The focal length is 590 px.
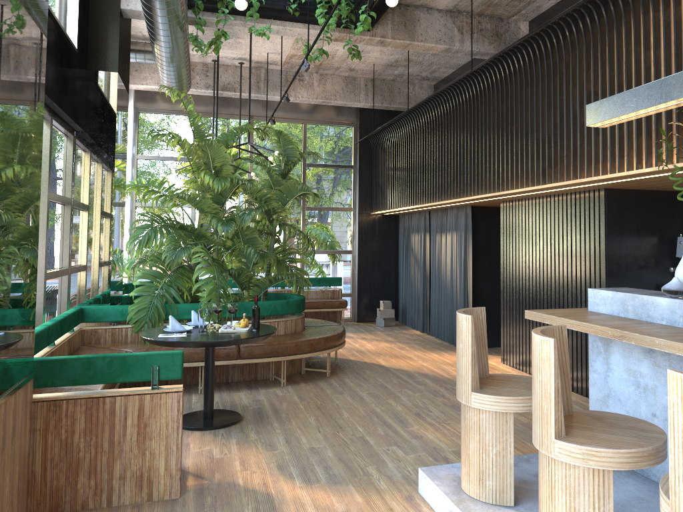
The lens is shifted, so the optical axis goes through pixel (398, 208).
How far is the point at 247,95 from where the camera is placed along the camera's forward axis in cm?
1001

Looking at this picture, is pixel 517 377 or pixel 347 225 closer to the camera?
pixel 517 377

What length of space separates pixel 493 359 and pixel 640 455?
216 inches

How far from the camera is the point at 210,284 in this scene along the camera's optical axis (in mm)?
5985

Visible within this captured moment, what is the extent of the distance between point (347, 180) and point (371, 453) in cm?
752

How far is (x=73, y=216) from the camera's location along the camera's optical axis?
6034mm

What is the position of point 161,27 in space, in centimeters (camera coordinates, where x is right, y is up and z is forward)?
(-222, 170, 555)

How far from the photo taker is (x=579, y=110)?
203 inches

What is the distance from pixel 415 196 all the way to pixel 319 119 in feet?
10.2

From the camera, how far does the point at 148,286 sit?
6.11 metres

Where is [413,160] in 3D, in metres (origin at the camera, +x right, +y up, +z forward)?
(0.24, 0.75, 9.16)

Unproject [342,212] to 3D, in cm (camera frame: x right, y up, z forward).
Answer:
(-106, -7, 1129)

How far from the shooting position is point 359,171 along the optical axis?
11188 millimetres

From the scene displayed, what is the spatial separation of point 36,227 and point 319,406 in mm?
3027

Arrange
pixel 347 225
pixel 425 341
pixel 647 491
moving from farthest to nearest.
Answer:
1. pixel 347 225
2. pixel 425 341
3. pixel 647 491

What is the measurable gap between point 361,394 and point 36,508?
3.08m

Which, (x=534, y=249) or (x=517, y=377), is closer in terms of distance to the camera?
(x=517, y=377)

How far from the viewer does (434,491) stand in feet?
10.9

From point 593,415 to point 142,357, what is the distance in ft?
8.26

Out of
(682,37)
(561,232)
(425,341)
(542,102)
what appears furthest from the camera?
(425,341)

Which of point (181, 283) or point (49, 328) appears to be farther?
point (181, 283)

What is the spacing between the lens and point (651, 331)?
3100 mm

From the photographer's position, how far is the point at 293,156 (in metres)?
7.44
